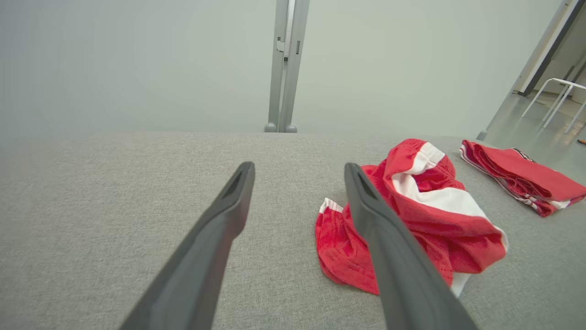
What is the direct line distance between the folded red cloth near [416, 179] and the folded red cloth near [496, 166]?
29 centimeters
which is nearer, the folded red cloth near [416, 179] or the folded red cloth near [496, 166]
I'd say the folded red cloth near [416, 179].
